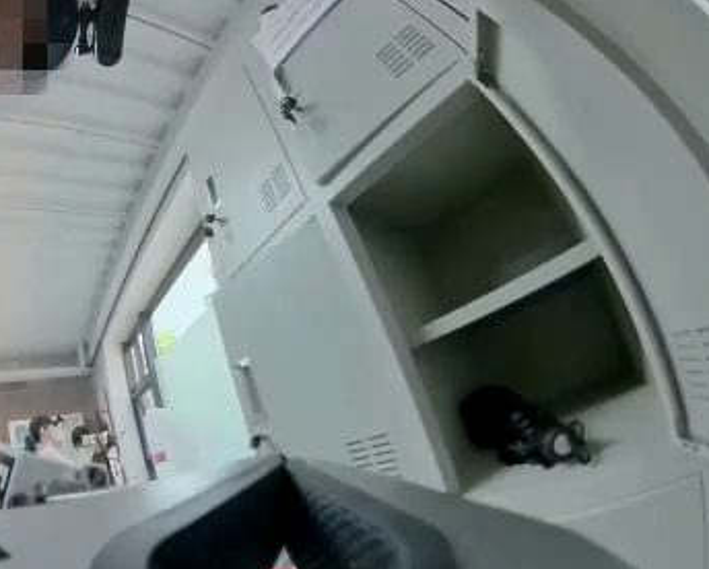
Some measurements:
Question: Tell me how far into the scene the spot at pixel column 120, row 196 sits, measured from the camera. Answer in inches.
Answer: I'd say 74 inches.

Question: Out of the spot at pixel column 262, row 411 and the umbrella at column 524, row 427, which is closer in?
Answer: It looks like the umbrella at column 524, row 427 is nearer.

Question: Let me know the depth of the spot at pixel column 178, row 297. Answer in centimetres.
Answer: Its depth is about 246 centimetres.

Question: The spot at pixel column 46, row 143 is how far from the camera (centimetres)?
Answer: About 123 centimetres.

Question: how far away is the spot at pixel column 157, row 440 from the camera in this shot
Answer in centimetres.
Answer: Somewhere near 120 centimetres.

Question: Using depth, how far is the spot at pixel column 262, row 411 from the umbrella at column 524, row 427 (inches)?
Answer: It's about 15 inches.

